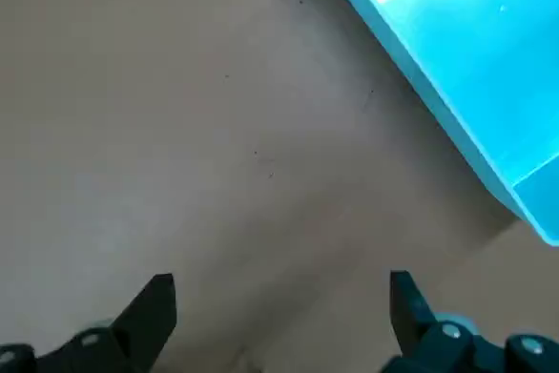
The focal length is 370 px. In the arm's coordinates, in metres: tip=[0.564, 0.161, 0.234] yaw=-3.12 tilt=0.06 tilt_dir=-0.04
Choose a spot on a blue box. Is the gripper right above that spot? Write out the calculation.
Blue box: at (494, 1)
Going straight down, the gripper lands at: (311, 173)
Error right in the picture ≈ 0.177 m
Error up in the picture ≈ 0.167 m
Picture right, in the arm's axes = (cos(yaw), sin(yaw)) = (cos(-3.12), sin(-3.12)) = (-1.000, -0.022)
Picture up, in the arm's axes = (-sin(yaw), cos(yaw)) = (0.022, -1.000)
Move = error right × picture right + error up × picture up = 0.177 × (-1.000, -0.022) + 0.167 × (0.022, -1.000) = (-0.173, -0.171) m
New position = tip + move = (0.564, 0.161) + (-0.173, -0.171) = (0.391, -0.010) m
Distance to move = √((-0.173)² + (-0.171)²) = 0.243 m
Lined up (within 0.02 m)? 0.243 ≥ 0.02, so no
